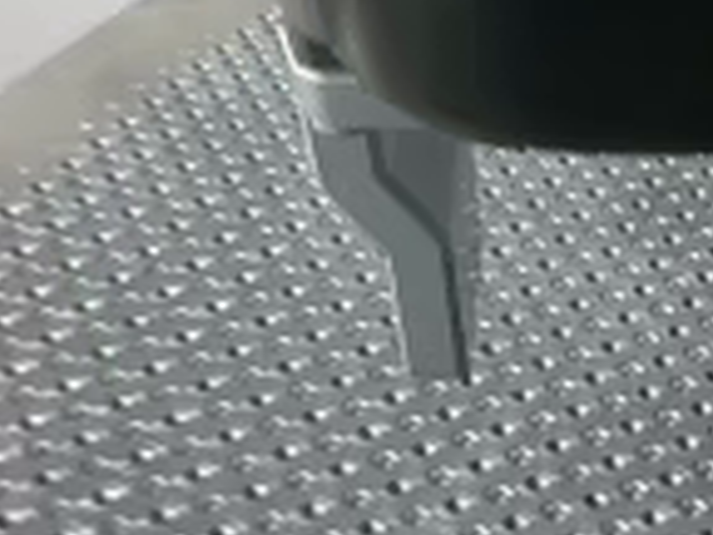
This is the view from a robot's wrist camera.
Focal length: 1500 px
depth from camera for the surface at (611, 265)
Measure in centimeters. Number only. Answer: 58.9
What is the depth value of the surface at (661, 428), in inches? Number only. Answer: 20.0
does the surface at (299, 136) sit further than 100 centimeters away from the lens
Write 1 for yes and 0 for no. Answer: 0
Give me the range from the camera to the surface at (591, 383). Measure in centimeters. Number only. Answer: 53.2
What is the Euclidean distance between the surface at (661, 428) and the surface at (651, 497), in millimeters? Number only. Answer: 35
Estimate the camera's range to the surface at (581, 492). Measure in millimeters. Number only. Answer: 484
